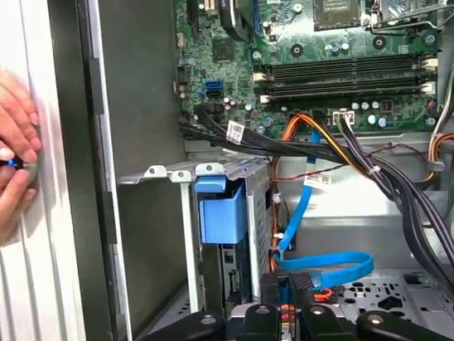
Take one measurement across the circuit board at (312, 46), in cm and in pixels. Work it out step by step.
Physical size: about 24.3 cm
Opposite edges: (179, 51), (438, 42)
Size in the image = sqrt((438 - 179)^2 + (51 - 42)^2) = 259 px
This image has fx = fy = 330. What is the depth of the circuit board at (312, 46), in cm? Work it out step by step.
Depth = focal length * physical size / size in the image = 330 * 24.3 / 259 = 31.0 cm
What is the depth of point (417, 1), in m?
0.287
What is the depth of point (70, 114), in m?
0.184
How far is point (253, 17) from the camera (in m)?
0.300
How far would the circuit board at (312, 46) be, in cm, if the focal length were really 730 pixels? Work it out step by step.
Depth = focal length * physical size / size in the image = 730 * 24.3 / 259 = 68.5 cm
